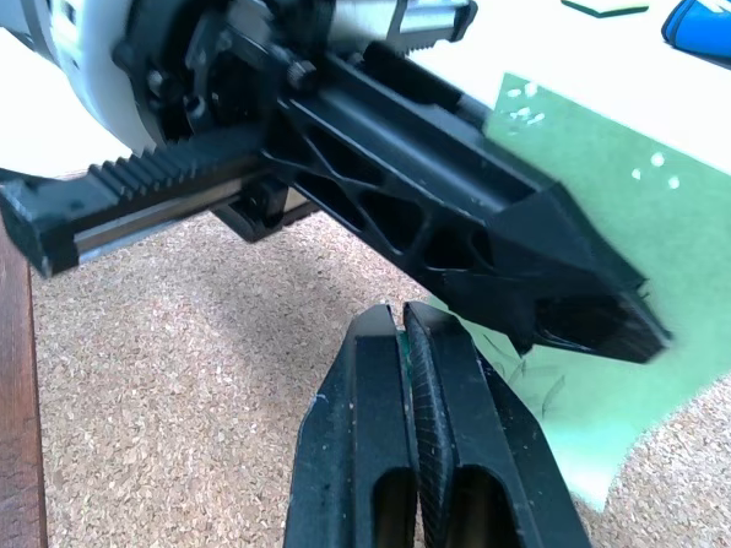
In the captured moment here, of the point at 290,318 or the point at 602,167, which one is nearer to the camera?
the point at 602,167

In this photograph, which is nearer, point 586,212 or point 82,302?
point 586,212

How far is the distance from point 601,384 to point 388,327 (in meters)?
0.04

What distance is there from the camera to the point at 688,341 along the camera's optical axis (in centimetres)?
7.7

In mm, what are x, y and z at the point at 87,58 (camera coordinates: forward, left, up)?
(95, 56, 44)

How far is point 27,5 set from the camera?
0.344 feet

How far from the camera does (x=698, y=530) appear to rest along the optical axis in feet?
0.48

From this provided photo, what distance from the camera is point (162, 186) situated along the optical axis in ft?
0.27

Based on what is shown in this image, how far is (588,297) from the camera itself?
0.08 metres

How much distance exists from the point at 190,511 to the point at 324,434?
0.10 metres

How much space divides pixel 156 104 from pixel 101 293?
0.400 ft

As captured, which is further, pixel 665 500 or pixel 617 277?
pixel 665 500

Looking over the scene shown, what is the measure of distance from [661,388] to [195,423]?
0.13 meters

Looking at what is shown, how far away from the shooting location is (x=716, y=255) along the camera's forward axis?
0.227 feet

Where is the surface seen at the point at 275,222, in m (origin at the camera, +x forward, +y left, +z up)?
(0.115, 0.022, 0.012)

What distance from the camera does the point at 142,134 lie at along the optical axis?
11.2 cm

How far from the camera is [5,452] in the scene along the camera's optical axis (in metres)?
0.14

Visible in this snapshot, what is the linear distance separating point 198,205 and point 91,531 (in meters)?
0.10

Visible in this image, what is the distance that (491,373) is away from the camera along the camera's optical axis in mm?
72

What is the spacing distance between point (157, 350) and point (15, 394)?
0.155 feet

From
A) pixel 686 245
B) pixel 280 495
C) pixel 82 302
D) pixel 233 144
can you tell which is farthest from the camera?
pixel 82 302

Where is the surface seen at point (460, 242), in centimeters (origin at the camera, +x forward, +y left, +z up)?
(8.3, -1.6, 0.5)

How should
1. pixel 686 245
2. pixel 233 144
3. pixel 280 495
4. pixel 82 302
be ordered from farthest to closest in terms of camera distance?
pixel 82 302, pixel 280 495, pixel 233 144, pixel 686 245
